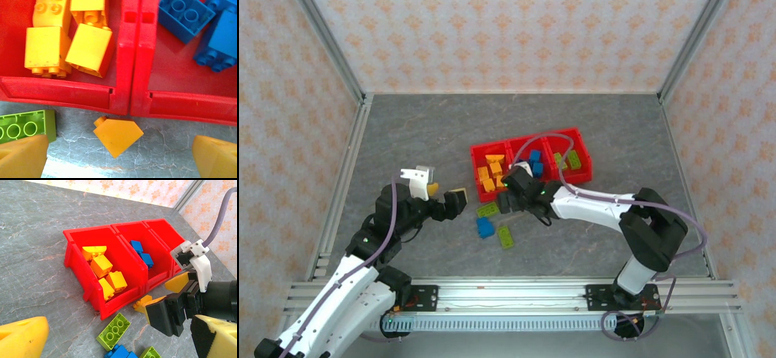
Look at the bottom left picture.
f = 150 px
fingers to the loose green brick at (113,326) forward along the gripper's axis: 0.126 metres
